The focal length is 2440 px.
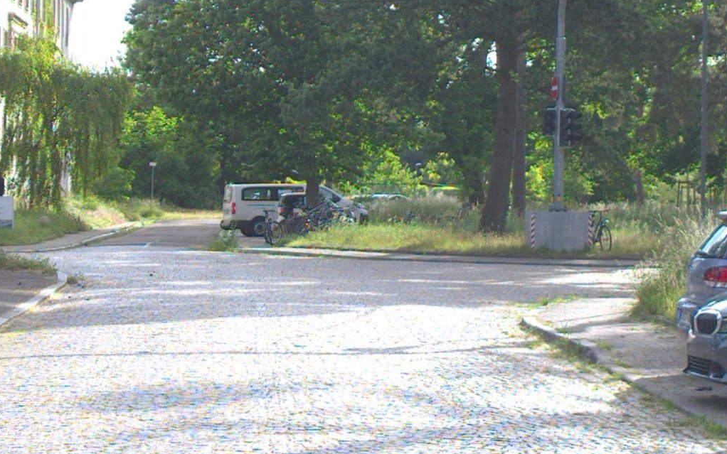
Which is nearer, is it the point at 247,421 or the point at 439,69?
the point at 247,421

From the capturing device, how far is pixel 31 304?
108 ft

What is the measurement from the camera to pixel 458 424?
1643 centimetres

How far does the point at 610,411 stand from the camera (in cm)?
1874

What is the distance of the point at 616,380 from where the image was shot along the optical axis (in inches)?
860

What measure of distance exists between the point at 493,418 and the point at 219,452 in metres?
3.41

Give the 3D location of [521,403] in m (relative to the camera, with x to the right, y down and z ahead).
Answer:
(1.20, 1.34, 18.73)

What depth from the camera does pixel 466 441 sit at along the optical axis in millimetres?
15372

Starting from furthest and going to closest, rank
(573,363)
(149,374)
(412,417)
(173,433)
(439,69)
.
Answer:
(439,69) → (573,363) → (149,374) → (412,417) → (173,433)

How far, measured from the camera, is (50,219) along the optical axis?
75824 millimetres

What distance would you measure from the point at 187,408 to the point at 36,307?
15.8 m

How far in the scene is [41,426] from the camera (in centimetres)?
1599

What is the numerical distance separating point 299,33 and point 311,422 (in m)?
60.7

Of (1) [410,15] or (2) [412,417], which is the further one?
(1) [410,15]

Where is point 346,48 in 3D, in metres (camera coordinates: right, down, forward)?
(-0.51, -5.39, 74.12)

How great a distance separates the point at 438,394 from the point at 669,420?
185cm

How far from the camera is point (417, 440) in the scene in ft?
50.1

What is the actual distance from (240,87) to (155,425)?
6136 centimetres

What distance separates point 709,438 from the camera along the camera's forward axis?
17017 mm

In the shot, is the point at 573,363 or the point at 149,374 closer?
the point at 149,374

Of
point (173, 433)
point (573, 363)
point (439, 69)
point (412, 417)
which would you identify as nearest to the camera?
point (173, 433)

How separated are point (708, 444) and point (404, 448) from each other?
273 centimetres

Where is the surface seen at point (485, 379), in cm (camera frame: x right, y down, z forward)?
(103, 129, 2076)
